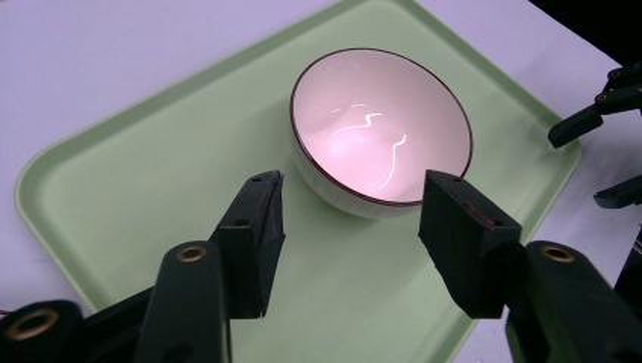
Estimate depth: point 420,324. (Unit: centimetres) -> Around 21.6 centimetres.
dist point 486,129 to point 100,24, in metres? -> My estimate is 0.344 metres.
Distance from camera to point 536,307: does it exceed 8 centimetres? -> Nope.
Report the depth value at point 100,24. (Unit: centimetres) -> Maybe 26.5 centimetres.
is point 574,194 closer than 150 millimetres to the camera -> Nope.
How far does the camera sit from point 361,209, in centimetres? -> It's 18.5 centimetres away.
